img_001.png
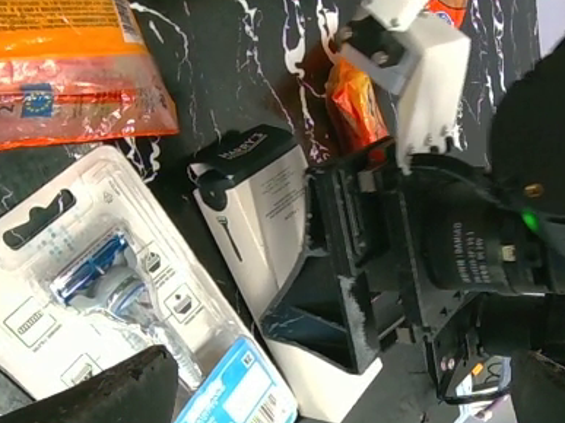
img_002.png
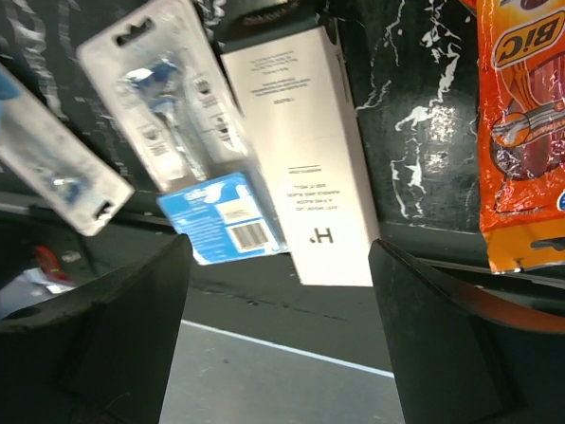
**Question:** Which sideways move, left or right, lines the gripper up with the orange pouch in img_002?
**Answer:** right

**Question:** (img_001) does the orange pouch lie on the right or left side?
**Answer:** left

